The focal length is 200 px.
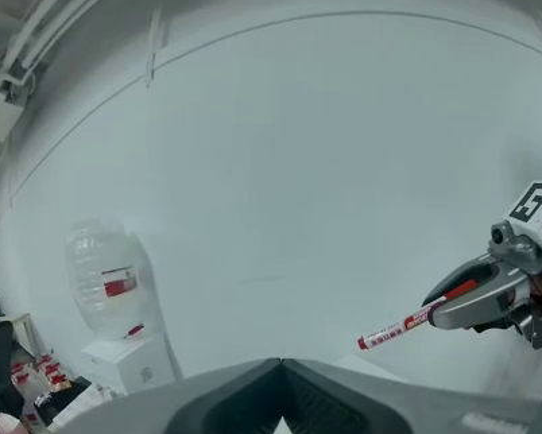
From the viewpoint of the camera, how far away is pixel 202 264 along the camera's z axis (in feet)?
2.449

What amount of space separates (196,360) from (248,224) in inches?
25.86

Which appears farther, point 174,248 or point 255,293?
point 174,248

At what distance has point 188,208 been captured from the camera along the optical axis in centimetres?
77.4

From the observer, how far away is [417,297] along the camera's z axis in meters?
0.560

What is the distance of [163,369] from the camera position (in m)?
0.693

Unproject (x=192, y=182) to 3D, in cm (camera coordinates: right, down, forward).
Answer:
(-30.4, -13.9, 77.6)

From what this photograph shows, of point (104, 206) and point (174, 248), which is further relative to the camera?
point (104, 206)

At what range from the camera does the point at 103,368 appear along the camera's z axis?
0.508m

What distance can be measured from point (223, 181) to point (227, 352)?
68.0 centimetres

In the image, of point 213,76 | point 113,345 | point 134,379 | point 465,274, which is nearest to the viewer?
point 465,274

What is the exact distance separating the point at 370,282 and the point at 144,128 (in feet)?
3.734

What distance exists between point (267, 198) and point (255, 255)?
20.1 centimetres

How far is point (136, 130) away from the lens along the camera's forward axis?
2.865ft

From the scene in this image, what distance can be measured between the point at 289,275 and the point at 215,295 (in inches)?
11.97

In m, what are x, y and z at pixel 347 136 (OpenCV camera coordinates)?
(0.249, -0.274, 0.653)

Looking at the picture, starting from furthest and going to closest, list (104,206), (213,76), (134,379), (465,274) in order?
(104,206), (213,76), (134,379), (465,274)

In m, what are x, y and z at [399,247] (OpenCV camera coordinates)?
(0.419, 0.086, 0.590)

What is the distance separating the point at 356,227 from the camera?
62.8 centimetres

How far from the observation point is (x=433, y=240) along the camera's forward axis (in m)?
0.563

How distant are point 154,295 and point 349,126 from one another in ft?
3.375

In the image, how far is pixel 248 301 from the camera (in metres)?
0.695

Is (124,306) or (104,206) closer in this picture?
(124,306)
